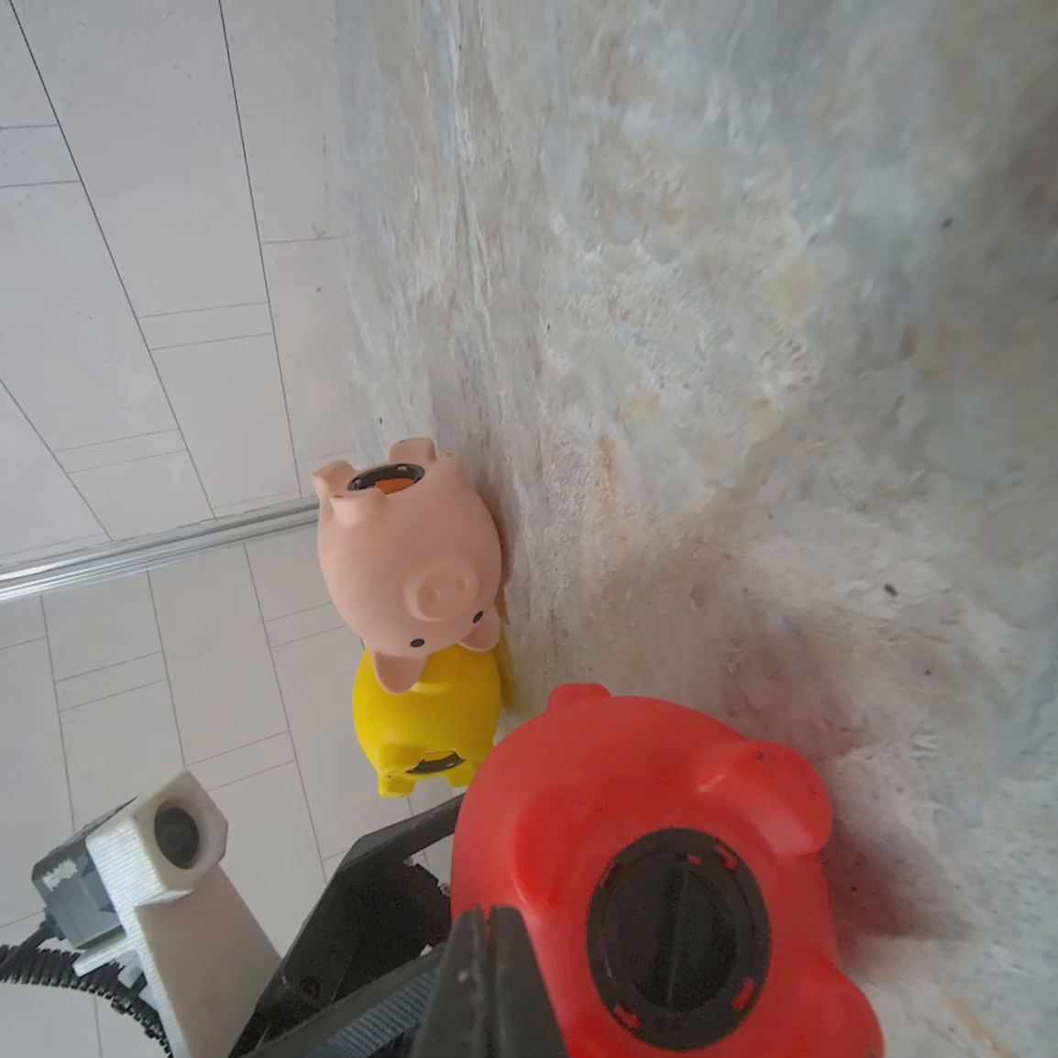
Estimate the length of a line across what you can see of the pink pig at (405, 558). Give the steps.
Real span ≈ 9.5 cm
Edges: (332, 595), (490, 516)
Apparent span = √((490 − 332)² + (595 − 516)²) = 177 px
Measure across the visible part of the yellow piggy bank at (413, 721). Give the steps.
Real span ≈ 9.2 cm
Edges: (356, 725), (498, 716)
Apparent span = √((498 − 356)² + (725 − 716)²) = 142 px
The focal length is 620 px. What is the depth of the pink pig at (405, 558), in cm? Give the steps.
Depth = focal length × real span ÷ apparent span = 620 × 9.5 ÷ 177 = 33.3 cm
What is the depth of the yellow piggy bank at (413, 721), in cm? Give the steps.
Depth = focal length × real span ÷ apparent span = 620 × 9.2 ÷ 142 = 40.2 cm
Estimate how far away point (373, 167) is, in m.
0.416
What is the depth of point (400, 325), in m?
0.455
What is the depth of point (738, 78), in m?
0.143
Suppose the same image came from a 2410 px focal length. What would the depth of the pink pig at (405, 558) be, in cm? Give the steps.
Depth = focal length × real span ÷ apparent span = 2410 × 9.5 ÷ 177 = 129.4 cm
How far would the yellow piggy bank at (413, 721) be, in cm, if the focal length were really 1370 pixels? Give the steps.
Depth = focal length × real span ÷ apparent span = 1370 × 9.2 ÷ 142 = 88.8 cm
